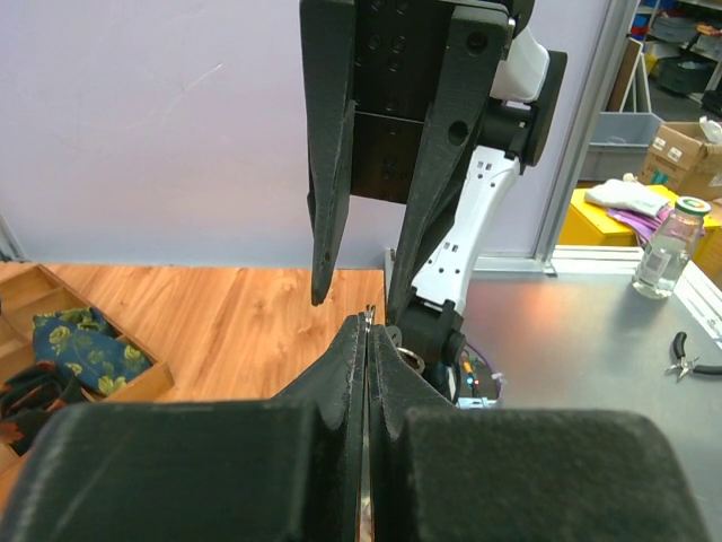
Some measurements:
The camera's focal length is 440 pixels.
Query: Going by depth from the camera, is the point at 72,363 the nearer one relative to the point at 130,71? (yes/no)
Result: Yes
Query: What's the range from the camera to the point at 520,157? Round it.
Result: 20 in
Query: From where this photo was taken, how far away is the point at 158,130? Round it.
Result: 28 in
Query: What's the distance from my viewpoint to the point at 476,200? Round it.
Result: 20 in
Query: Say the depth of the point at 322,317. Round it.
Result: 28 in
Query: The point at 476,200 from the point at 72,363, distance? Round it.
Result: 21 in
